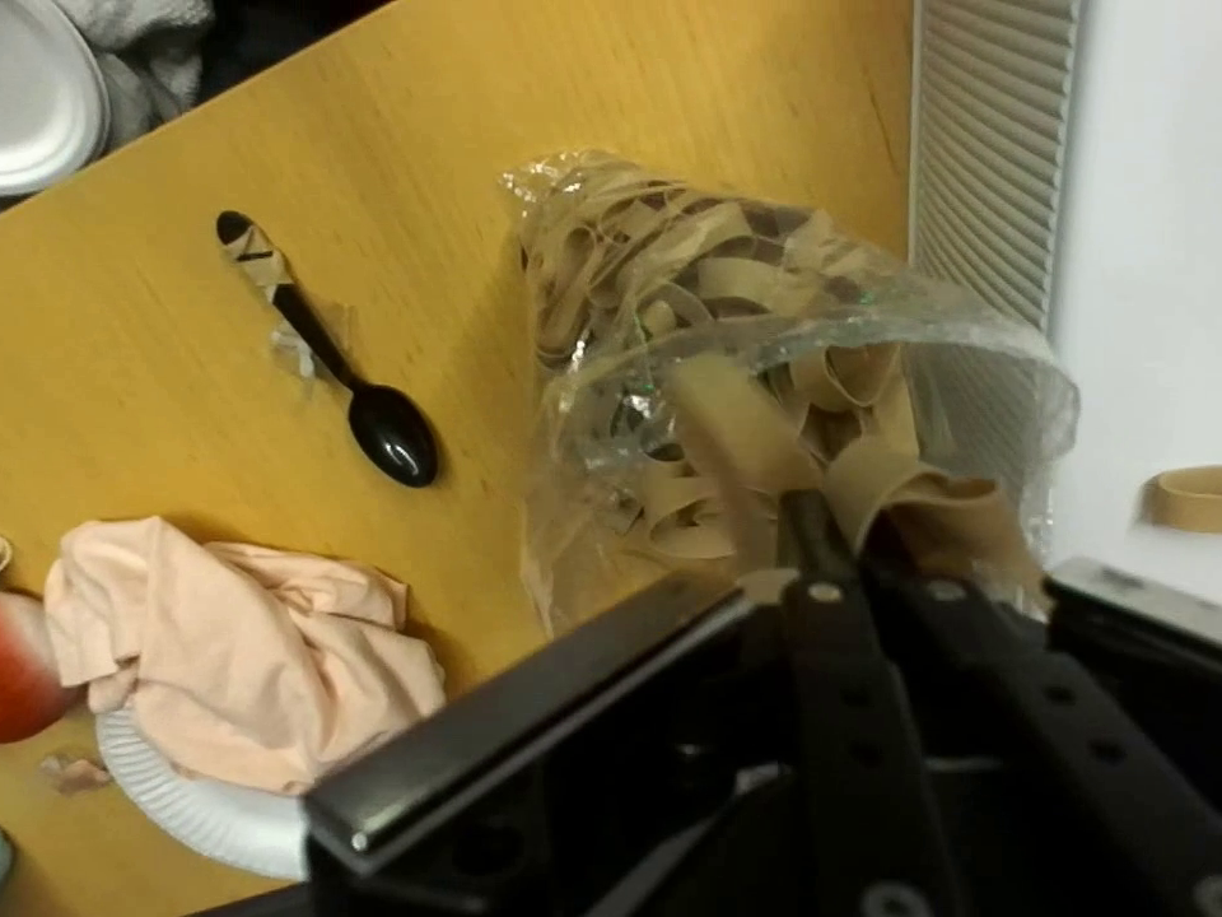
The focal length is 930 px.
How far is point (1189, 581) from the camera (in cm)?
32.3
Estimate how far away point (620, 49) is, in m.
0.383
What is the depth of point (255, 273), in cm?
43.2
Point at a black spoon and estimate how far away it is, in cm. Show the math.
Location: (316, 338)
Edge pixels: (227, 211), (431, 484)
Size in pixels = sqrt((431 - 227)^2 + (484 - 211)^2) = 341 px
Real size: about 15.8 cm
Distance = focal length * real size / size in pixels = 930 * 15.8 / 341 = 43.1 cm
